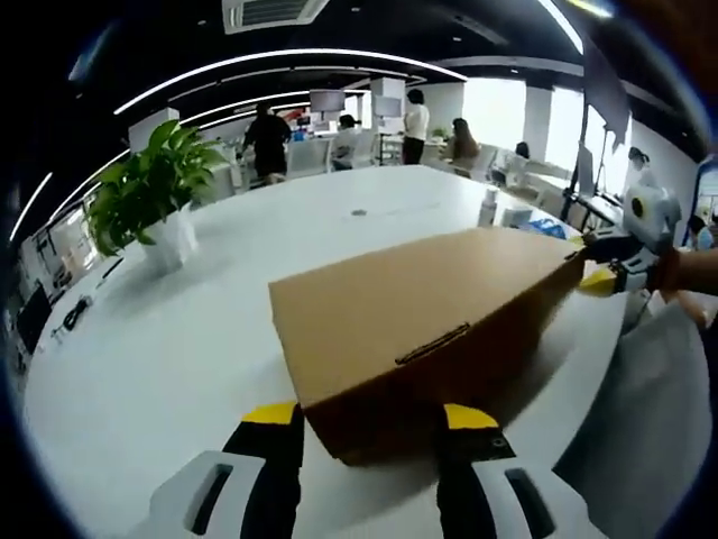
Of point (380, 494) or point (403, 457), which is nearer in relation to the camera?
point (380, 494)

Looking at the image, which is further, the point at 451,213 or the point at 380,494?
the point at 451,213

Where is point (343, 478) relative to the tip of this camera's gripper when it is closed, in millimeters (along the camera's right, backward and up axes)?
(-20, -27, -104)

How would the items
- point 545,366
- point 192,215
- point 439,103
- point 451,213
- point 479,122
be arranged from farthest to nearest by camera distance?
1. point 439,103
2. point 479,122
3. point 192,215
4. point 451,213
5. point 545,366

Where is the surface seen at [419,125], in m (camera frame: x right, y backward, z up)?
(0.672, -2.677, 2.334)

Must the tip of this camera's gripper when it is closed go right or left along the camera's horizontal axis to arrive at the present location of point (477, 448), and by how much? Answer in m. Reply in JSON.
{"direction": "right", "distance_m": 0.039}

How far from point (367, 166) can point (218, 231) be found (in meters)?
2.54

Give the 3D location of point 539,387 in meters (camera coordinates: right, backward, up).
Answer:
(0.192, -0.205, -0.109)

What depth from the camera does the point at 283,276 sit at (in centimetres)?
36.4

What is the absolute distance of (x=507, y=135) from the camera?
330.5 centimetres

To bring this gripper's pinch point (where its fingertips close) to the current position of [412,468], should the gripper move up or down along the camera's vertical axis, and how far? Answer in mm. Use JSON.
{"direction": "down", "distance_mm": 99}

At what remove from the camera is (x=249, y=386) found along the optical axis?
21.5 centimetres

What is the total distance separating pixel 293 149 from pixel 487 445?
2.31m

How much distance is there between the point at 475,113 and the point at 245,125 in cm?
529.3

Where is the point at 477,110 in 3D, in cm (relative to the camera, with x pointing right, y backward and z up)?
(222.7, -351.1, 379.8)

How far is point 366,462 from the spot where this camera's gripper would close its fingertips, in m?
0.10

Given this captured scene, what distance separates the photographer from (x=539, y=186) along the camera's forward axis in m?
1.70

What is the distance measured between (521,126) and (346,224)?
15.806 ft

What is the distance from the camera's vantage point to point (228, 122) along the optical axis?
12.899ft

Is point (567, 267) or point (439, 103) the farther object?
point (439, 103)

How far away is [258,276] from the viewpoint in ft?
1.20

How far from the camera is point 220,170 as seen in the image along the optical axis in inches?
87.09

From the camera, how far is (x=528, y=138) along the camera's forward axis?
117.15 inches

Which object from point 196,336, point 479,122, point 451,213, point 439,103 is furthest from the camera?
point 439,103

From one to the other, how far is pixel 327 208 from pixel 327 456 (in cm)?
55.8

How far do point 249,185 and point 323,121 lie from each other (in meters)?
1.36

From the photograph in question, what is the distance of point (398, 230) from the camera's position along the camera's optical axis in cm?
47.3
